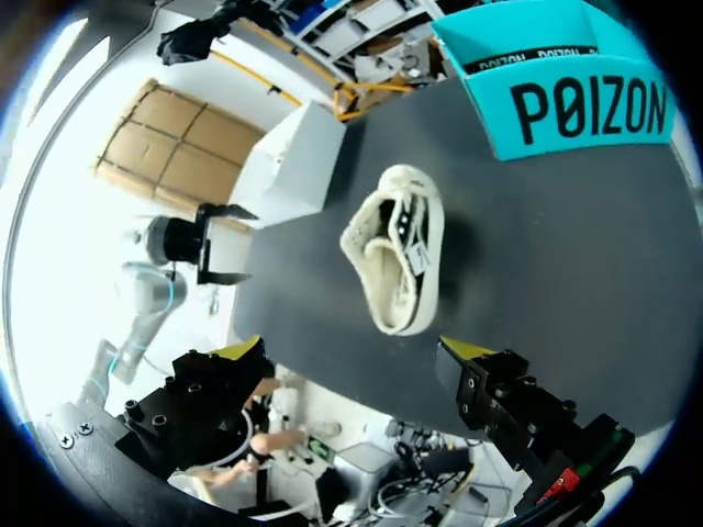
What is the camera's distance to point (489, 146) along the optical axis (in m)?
0.291

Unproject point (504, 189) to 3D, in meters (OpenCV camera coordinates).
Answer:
(0.212, -0.099, 0.263)

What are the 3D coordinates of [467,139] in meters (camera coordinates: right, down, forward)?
(0.197, -0.206, 0.323)

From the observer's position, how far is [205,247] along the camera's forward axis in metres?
0.326

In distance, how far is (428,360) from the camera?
10.80 inches

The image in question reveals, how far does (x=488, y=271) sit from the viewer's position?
0.256 meters

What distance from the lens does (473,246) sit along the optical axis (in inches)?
10.97

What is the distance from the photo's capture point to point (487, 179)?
0.285 metres

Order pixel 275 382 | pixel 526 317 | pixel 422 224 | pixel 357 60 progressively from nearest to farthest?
pixel 526 317 → pixel 422 224 → pixel 275 382 → pixel 357 60

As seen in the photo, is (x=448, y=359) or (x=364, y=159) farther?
(x=364, y=159)

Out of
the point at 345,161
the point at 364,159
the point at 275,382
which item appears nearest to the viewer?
the point at 364,159

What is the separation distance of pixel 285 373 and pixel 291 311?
1.228 meters

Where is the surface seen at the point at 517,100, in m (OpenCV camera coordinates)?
(0.190, -0.184, 0.167)

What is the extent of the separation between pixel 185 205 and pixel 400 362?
1485 millimetres

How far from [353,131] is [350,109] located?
6.015 ft

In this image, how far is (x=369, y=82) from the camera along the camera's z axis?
1.924 m

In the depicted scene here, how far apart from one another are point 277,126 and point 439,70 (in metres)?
1.363

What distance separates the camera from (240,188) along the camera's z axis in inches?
28.04

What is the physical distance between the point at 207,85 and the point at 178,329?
1822mm

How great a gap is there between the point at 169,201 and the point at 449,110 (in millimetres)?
1519

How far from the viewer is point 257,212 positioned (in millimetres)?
623

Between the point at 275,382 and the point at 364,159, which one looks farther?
the point at 275,382

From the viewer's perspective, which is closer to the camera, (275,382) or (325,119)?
(325,119)
